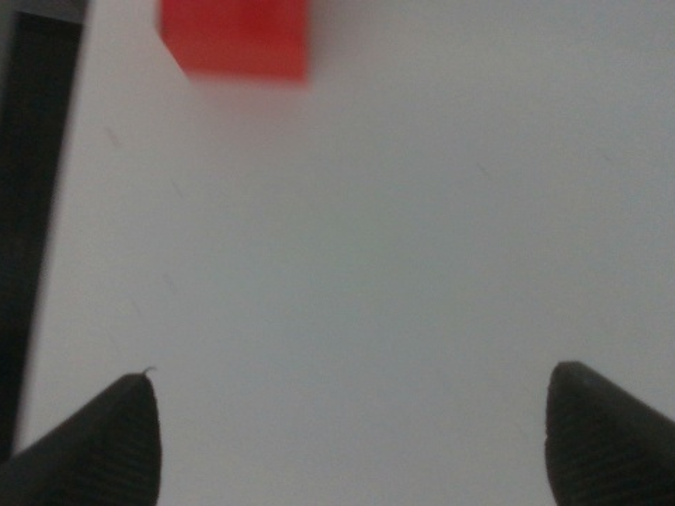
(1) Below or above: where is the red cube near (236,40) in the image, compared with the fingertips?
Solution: above
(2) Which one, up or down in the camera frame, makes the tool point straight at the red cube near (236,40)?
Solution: up
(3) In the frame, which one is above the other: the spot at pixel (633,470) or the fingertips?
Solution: the fingertips
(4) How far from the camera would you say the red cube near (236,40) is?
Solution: 226 mm
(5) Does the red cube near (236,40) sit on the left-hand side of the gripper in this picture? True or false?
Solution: true
